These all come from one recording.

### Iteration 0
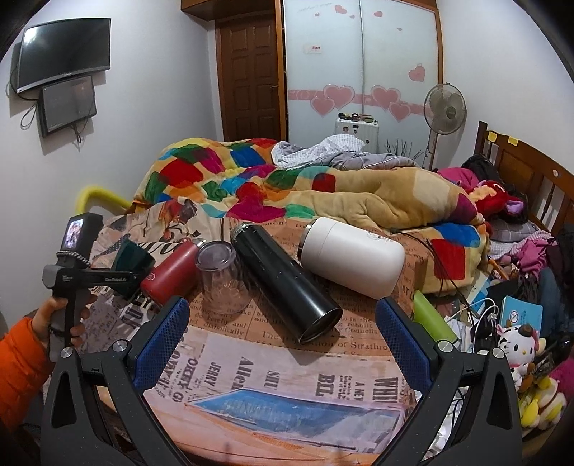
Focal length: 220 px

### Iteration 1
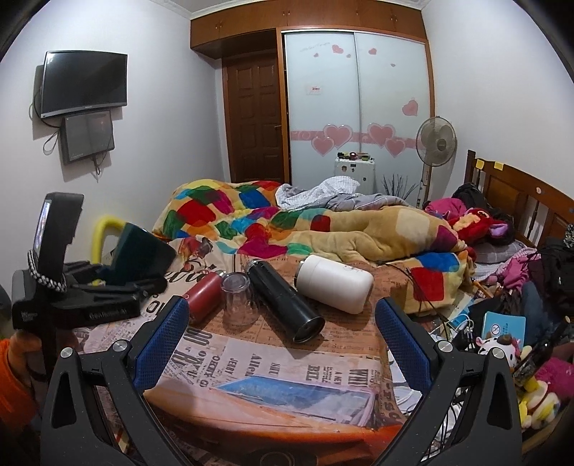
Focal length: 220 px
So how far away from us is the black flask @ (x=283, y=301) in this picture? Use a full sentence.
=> The camera sees the black flask @ (x=283, y=301) at a depth of 37.9 cm.
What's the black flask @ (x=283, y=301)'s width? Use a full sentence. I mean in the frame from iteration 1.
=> A grasp on the black flask @ (x=283, y=301) requires a jaw opening of about 5.8 cm.
